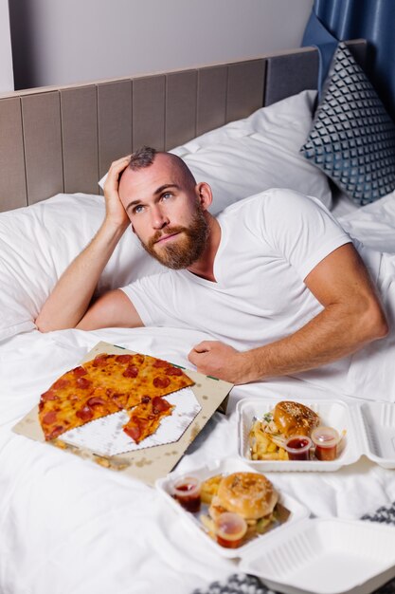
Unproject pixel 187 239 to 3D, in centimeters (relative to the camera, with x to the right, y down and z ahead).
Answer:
(-2, -14, 174)

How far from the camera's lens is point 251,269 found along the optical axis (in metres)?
1.74

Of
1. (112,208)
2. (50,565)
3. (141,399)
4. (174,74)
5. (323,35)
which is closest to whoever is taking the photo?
(50,565)

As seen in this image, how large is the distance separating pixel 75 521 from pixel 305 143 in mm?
1733

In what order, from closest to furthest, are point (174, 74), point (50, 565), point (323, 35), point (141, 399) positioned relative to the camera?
point (50, 565)
point (141, 399)
point (174, 74)
point (323, 35)

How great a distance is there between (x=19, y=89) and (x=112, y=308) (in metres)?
0.79

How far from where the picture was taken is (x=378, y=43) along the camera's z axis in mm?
3098

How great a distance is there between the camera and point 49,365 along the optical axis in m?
1.68

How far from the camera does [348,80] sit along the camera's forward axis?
107 inches

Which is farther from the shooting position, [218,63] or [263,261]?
[218,63]

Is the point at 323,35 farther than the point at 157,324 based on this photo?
Yes

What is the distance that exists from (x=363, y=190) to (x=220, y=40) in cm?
77

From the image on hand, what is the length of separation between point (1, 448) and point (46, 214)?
0.76 m

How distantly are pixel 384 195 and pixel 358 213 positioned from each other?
0.24 metres

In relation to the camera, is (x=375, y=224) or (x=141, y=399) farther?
(x=375, y=224)

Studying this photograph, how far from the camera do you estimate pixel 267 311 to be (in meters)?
1.76

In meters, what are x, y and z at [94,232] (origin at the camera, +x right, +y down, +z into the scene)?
(-0.29, -0.18, 2.05)

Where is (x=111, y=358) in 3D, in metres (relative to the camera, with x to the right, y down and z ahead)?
(-0.19, 0.13, 1.61)

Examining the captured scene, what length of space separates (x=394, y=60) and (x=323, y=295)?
1.82 m

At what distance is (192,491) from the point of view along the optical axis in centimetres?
124

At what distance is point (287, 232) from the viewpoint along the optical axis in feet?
5.41

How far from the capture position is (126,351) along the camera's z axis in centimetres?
164

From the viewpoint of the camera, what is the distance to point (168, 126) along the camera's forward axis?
2.45 metres
